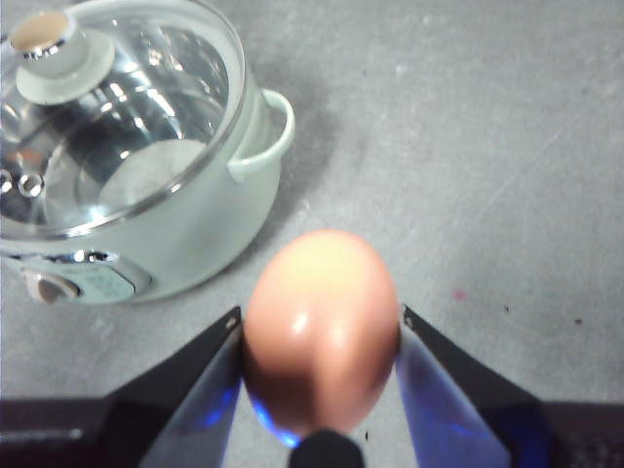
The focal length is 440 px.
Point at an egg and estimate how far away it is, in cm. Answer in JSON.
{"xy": [322, 324], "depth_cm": 10.0}
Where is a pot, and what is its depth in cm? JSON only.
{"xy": [141, 148], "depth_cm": 43.9}
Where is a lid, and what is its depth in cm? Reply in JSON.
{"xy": [122, 93], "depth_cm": 40.8}
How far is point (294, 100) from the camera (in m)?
0.490
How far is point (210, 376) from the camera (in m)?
0.094
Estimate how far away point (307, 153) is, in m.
0.454
